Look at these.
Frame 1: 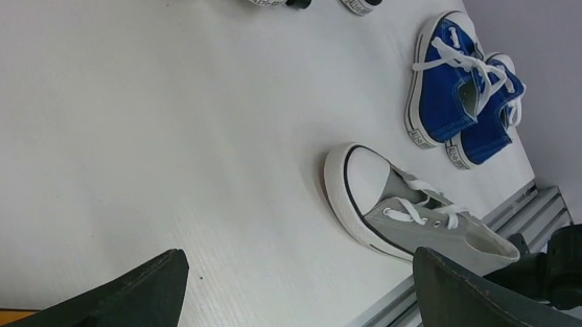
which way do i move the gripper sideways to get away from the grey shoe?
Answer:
left
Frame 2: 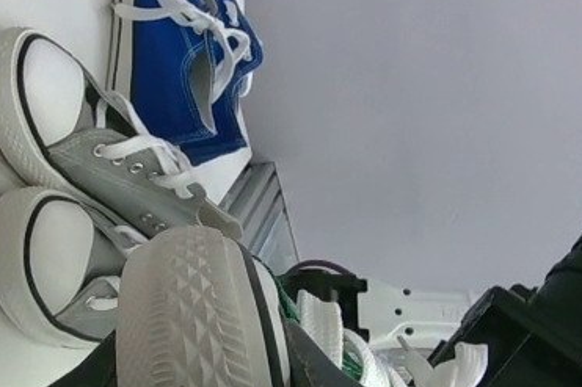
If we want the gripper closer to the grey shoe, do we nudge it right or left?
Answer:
left
